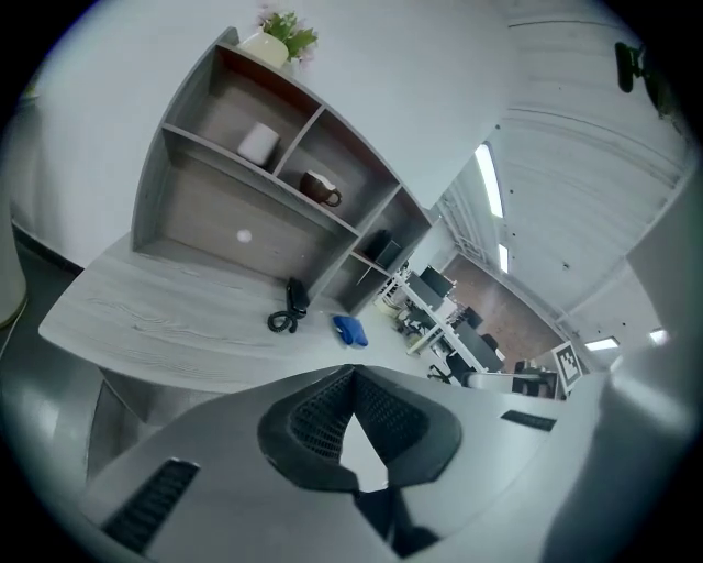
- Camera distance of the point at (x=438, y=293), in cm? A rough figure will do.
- 246 centimetres.
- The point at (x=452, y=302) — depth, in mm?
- 2299 millimetres.
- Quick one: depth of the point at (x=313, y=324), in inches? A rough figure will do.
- 22 inches.
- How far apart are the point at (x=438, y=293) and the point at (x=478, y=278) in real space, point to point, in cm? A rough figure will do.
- 280 centimetres.
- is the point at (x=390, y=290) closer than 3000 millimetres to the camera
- No.
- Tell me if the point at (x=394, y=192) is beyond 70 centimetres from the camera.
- No.
